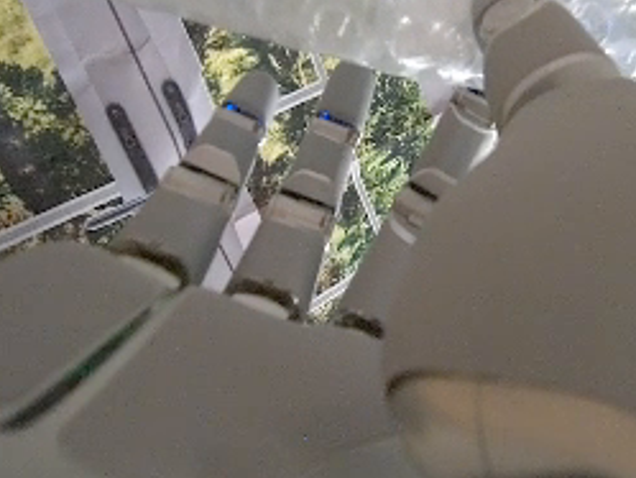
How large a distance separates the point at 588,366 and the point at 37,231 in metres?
0.53

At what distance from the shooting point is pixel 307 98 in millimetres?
593

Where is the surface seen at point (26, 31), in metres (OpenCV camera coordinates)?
(-0.215, -0.149, 0.485)

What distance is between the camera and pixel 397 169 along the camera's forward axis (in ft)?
2.16

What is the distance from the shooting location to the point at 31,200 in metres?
0.51

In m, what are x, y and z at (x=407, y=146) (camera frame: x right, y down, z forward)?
(0.108, -0.101, 0.659)

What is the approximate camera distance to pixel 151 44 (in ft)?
1.70

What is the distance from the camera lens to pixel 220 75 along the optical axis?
54.9cm

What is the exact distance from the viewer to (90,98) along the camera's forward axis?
51.0 cm

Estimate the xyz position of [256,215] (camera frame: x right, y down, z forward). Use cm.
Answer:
(-5.5, -2.3, 59.7)

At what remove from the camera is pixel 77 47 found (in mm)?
499

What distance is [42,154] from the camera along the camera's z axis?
0.51 meters

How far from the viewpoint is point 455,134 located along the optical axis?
144 millimetres
